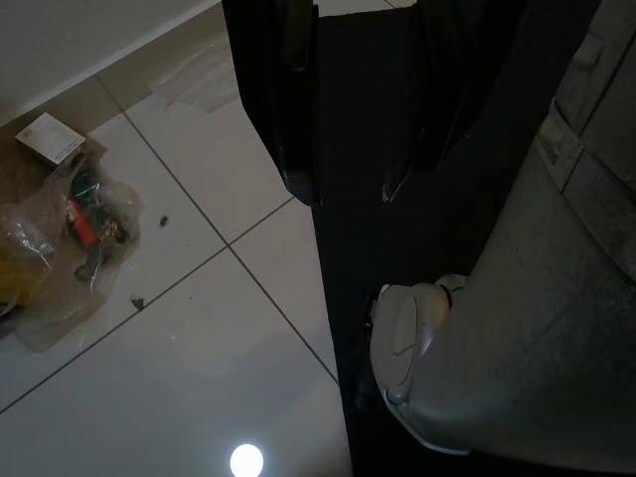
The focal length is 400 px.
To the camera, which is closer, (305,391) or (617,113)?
(617,113)

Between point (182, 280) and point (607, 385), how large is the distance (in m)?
0.597

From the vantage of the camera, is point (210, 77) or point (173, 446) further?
point (210, 77)

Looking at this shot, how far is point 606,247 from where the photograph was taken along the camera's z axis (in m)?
0.107

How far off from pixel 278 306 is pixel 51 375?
0.351m

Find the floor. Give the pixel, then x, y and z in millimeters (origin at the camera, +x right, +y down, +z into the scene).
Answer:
(150, 329), at (-259, 130, 602)

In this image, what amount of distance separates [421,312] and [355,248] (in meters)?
0.394

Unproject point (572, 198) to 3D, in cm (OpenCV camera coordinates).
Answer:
(7.3, -1.3, 11.3)

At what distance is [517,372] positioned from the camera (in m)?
0.151

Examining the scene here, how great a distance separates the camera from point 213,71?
30.47 inches

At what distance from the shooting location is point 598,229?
0.108m

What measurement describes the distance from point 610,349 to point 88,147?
81.0 centimetres

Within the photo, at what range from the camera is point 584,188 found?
10.8 centimetres

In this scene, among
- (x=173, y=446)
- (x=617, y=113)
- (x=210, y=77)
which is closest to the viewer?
(x=617, y=113)

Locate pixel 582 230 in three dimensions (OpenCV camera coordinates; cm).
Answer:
(7.6, -0.4, 11.3)

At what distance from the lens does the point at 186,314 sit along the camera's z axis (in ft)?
2.007

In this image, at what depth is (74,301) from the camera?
1.973 ft

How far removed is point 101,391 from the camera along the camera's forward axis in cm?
56.8
